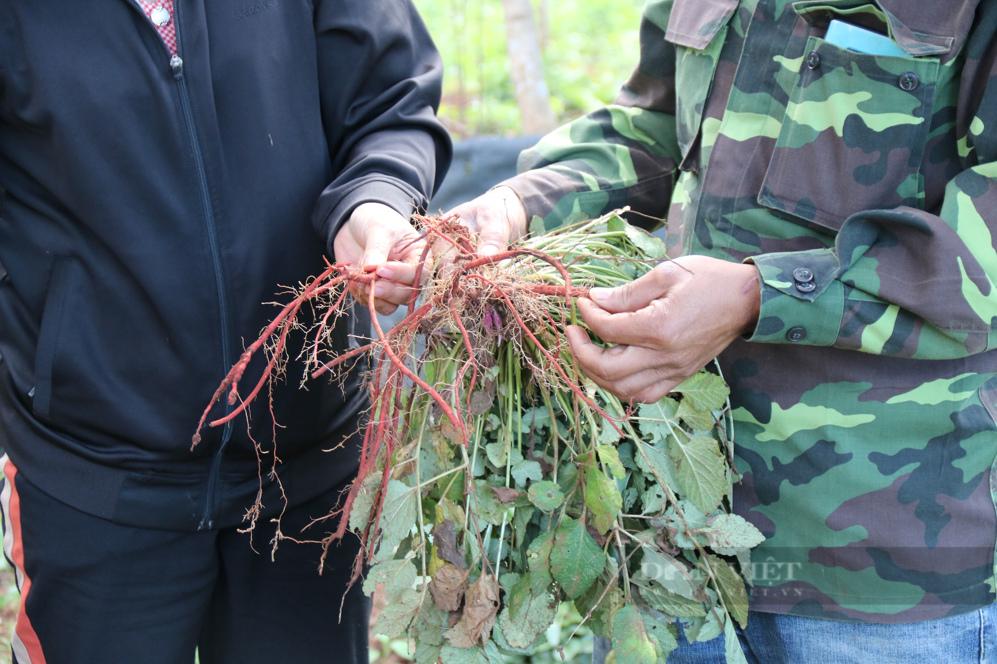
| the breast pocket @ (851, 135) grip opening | 115 mm |
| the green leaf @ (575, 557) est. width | 39 mm |
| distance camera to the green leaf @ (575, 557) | 751 mm |
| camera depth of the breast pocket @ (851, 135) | 729 mm |
